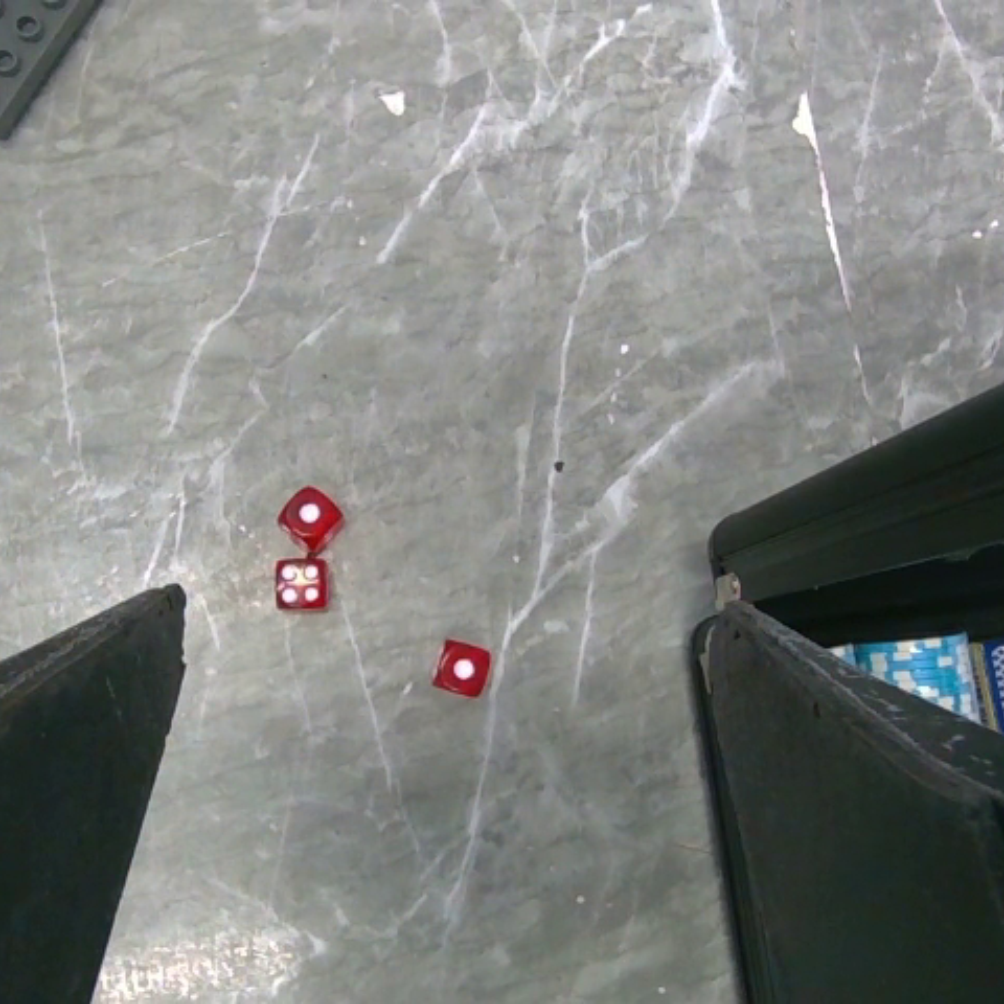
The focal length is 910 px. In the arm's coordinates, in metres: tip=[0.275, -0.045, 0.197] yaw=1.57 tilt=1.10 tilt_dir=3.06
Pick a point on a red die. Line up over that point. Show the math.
Red die: pixel (461, 674)
Spot straight below the gripper: (386, 656)
Offset right in the picture ~ 0.025 m
Offset up in the picture ~ -0.006 m
Picture right, in the arm's axes = (cos(yaw), sin(yaw)) = (cos(1.57), sin(1.57)) = (0.001, 1.000)
Picture up, in the arm's axes = (-sin(yaw), cos(yaw)) = (-1.000, 0.001)
Move = offset right * picture right + offset up * picture up = 0.025 * (0.001, 1.000) + (-0.006) * (-1.000, 0.001) = (0.006, 0.025) m
New position = tip + move = (0.275, -0.045) + (0.006, 0.025) = (0.281, -0.020) m
Distance to move = sqrt(0.006**2 + 0.025**2) = 0.026 m
Lined up before moving (within 0.02 m)? 0.026 >= 0.02, so no
